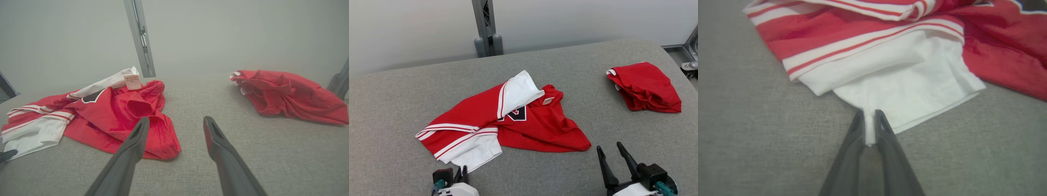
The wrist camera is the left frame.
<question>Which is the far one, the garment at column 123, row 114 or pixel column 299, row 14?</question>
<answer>Pixel column 299, row 14.</answer>
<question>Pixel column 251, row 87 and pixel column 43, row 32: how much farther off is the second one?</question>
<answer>0.406 meters.</answer>
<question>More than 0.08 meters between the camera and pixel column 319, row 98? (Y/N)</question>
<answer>Y.</answer>
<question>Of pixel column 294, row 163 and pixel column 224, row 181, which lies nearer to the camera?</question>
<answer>Pixel column 224, row 181.</answer>
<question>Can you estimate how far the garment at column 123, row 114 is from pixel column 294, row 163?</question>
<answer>0.241 meters.</answer>
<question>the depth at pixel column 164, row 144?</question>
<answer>0.170 meters.</answer>
